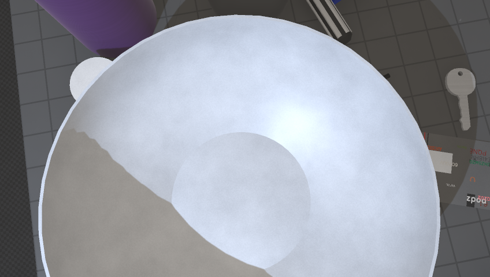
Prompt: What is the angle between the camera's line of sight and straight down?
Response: 9 degrees

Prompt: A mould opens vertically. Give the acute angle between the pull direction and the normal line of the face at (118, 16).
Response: 90 degrees

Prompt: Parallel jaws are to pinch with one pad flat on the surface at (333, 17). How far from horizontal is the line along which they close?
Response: 82 degrees

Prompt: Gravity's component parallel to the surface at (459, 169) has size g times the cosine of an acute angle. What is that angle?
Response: 90 degrees

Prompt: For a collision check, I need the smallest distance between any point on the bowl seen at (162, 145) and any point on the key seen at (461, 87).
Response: 91 millimetres

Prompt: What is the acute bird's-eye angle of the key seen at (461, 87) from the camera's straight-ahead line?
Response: 3 degrees

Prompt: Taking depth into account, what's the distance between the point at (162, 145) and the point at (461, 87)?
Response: 248 millimetres

